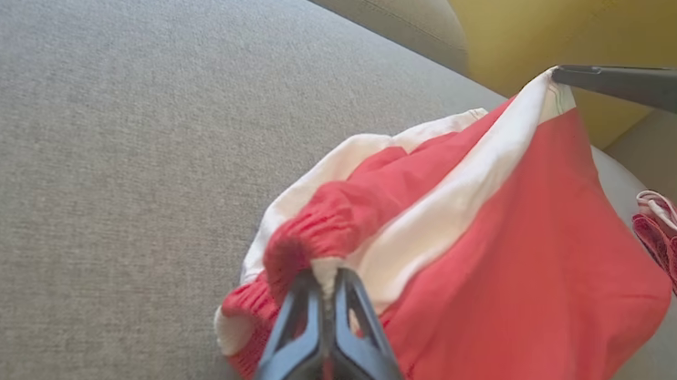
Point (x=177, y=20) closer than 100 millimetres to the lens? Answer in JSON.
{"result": false}
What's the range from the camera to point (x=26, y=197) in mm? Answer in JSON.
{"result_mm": 141}
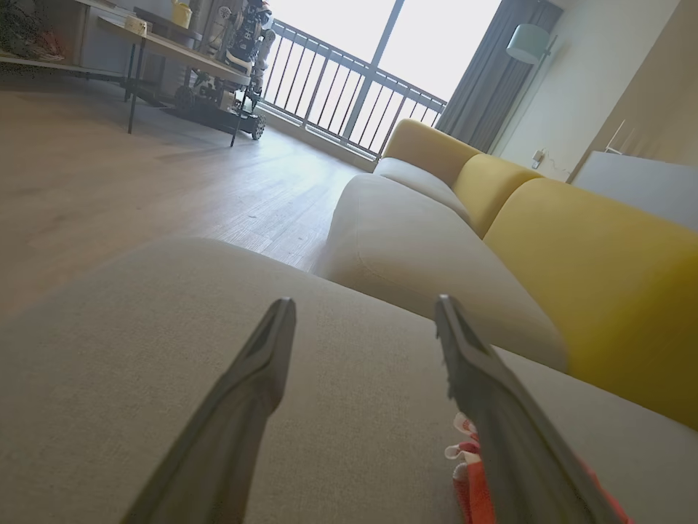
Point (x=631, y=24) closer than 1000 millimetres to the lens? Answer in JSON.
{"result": false}
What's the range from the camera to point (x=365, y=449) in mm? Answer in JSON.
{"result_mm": 285}
